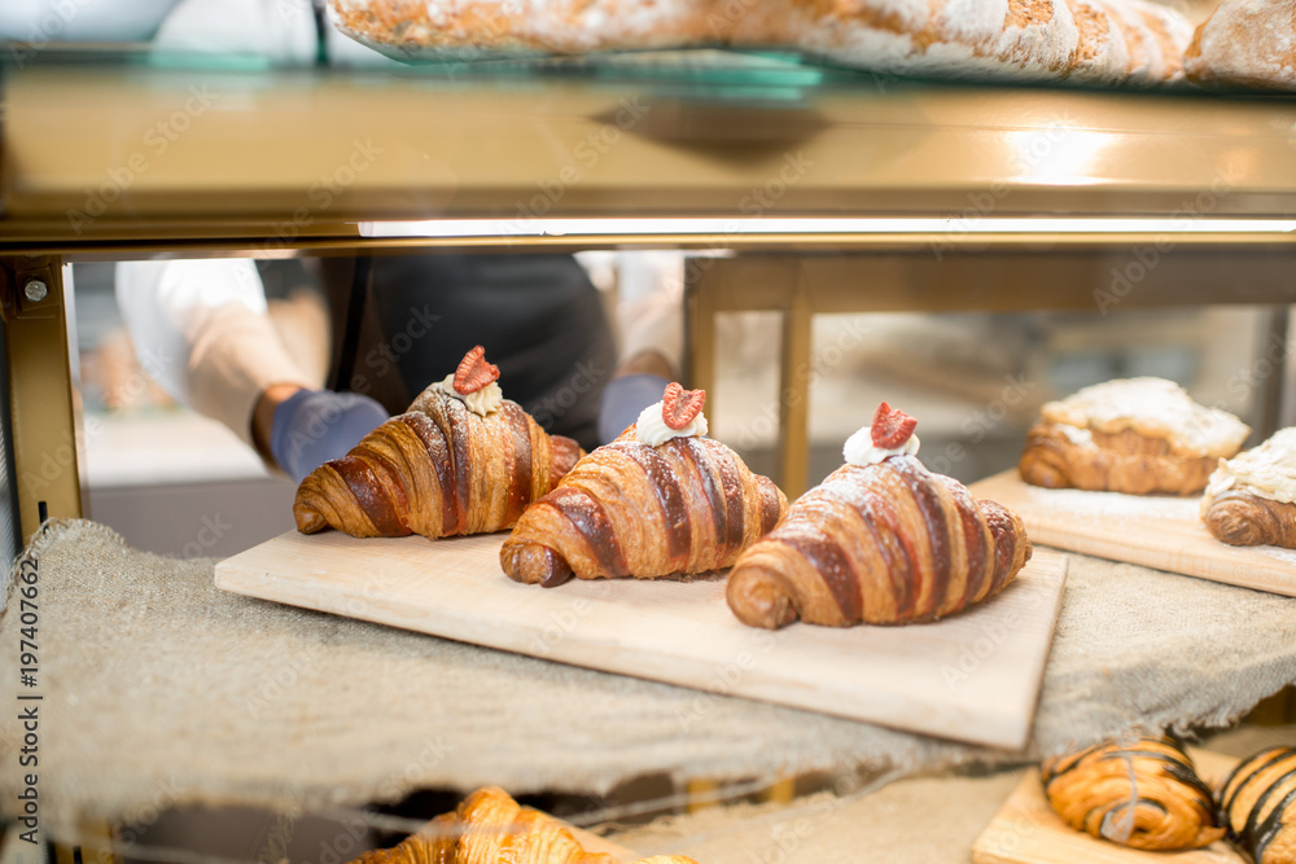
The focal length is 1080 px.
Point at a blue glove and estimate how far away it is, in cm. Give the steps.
Pixel: (319, 428)
Opposite edges: (270, 451), (377, 403)
Apparent size = √((377 - 270)² + (451 - 403)²) = 117 px
Physical size ≈ 8.4 cm
Depth = focal length × physical size / apparent size = 1080 × 8.4 / 117 = 77.5 cm
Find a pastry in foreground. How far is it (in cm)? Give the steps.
Pixel: (878, 542)
Opposite edges: (730, 578), (1015, 513)
Apparent size = √((1015 - 730)² + (578 - 513)²) = 292 px
Physical size ≈ 14.5 cm
Depth = focal length × physical size / apparent size = 1080 × 14.5 / 292 = 53.6 cm
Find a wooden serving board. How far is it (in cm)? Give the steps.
Pixel: (683, 628)
Opposite edges: (217, 570), (1040, 680)
Apparent size = √((1040 - 217)² + (680 - 570)²) = 830 px
Physical size ≈ 41.5 cm
Depth = focal length × physical size / apparent size = 1080 × 41.5 / 830 = 54.0 cm
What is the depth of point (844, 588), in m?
0.530
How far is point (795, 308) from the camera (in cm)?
81.1
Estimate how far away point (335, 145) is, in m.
0.429
